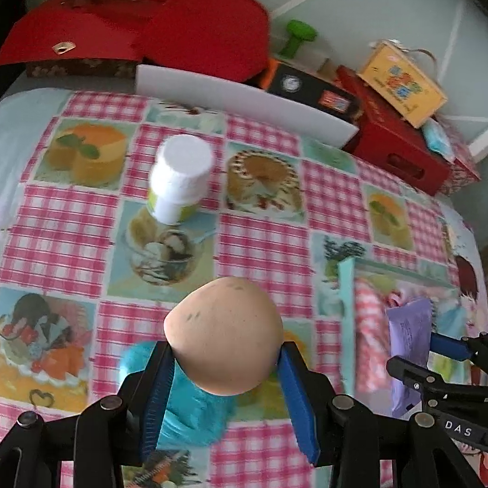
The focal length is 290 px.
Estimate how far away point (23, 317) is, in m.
0.24
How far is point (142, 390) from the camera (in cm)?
7.9
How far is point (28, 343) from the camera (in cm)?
23.1
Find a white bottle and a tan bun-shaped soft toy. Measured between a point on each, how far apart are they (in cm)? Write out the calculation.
White bottle: at (181, 169), depth ~ 22.9 cm
Tan bun-shaped soft toy: at (225, 333), depth ~ 10.4 cm
Offset in the image plane ~ 11.7 cm
Depth offset = 22.9 - 10.4 = 12.5 cm
Total distance = sqrt(offset in the image plane**2 + depth offset**2) = sqrt(11.7**2 + 12.5**2) = 17.1 cm
